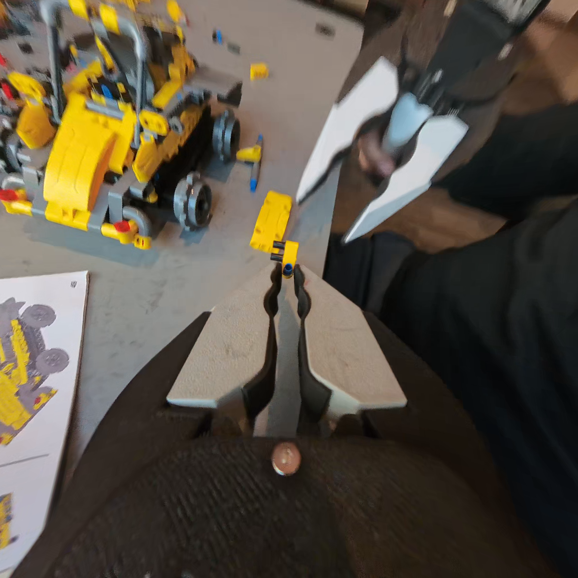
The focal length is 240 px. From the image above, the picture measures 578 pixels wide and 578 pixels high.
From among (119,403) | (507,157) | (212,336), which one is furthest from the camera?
(507,157)

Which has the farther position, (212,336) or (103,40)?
(103,40)

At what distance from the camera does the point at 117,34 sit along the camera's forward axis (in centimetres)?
14.0

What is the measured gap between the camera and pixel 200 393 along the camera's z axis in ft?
0.217

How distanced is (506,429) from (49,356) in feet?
0.953

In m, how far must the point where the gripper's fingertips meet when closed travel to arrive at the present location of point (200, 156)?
0.126

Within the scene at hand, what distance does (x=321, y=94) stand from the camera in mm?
314

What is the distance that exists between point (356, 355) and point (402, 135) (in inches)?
7.44

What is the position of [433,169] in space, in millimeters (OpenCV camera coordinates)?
(93, -77, 156)

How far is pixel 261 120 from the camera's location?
0.267 m

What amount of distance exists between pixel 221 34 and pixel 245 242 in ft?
1.112

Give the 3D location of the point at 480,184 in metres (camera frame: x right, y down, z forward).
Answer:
(0.253, -0.138, 0.320)

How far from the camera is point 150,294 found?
0.534 ft

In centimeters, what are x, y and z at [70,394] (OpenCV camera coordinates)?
(-11.6, 5.6, 12.9)

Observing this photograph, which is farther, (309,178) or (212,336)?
(309,178)

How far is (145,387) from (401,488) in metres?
0.066

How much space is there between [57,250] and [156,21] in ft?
0.516

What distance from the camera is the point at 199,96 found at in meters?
0.175

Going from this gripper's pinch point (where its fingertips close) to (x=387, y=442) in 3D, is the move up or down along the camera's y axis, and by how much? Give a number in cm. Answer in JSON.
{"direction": "down", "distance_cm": 4.9}

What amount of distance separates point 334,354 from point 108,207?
0.161m

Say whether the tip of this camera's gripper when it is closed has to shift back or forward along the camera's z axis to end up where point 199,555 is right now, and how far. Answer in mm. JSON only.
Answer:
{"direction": "back", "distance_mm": 114}

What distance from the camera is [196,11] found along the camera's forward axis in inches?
13.43

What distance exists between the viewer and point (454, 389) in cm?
19.9

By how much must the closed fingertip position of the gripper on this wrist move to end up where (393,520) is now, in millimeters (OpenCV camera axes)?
(18, 55, -110)

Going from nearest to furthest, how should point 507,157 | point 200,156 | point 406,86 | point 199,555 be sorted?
point 199,555, point 406,86, point 200,156, point 507,157

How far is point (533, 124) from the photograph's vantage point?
0.270 m

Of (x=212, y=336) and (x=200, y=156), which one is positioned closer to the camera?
(x=212, y=336)
